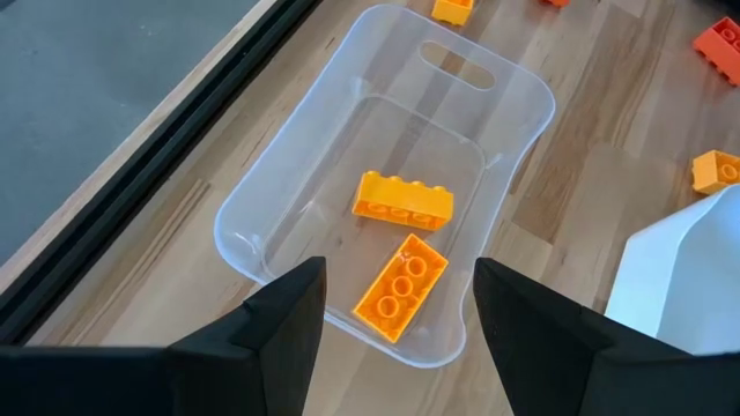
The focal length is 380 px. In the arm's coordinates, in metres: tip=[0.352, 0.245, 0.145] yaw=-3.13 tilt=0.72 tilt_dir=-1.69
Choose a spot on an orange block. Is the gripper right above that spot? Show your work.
Orange block: at (389, 305)
Spot straight below the gripper: (365, 318)
Gap right in the picture ≈ 0.015 m
Gap up in the picture ≈ 0.009 m
Picture right, in the arm's axes = (cos(yaw), sin(yaw)) = (cos(-3.13), sin(-3.13)) = (-1.000, -0.012)
Picture up, in the arm's axes = (-sin(yaw), cos(yaw)) = (0.012, -1.000)
Move = gap right × picture right + gap up × picture up = 0.015 × (-1.000, -0.012) + 0.009 × (0.012, -1.000) = (-0.015, -0.009) m
New position = tip + move = (0.352, 0.245) + (-0.015, -0.009) = (0.337, 0.236) m
Length of the move = √((-0.015)² + (-0.009)²) = 0.017 m
Lined up (within 0.02 m)? 0.017 < 0.02, so yes
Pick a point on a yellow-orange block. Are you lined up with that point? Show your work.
Yellow-orange block: at (397, 201)
Spot straight below the gripper: (365, 318)
Gap right in the picture ≈ 0.020 m
Gap up in the picture ≈ 0.076 m
Picture right, in the arm's axes = (cos(yaw), sin(yaw)) = (cos(-3.13), sin(-3.13)) = (-1.000, -0.012)
Picture up, in the arm's axes = (-sin(yaw), cos(yaw)) = (0.012, -1.000)
Move = gap right × picture right + gap up × picture up = 0.020 × (-1.000, -0.012) + 0.076 × (0.012, -1.000) = (-0.019, -0.076) m
New position = tip + move = (0.352, 0.245) + (-0.019, -0.076) = (0.333, 0.169) m
Length of the move = √((-0.019)² + (-0.076)²) = 0.078 m
Lined up (within 0.02 m)? 0.078 ≥ 0.02, so no
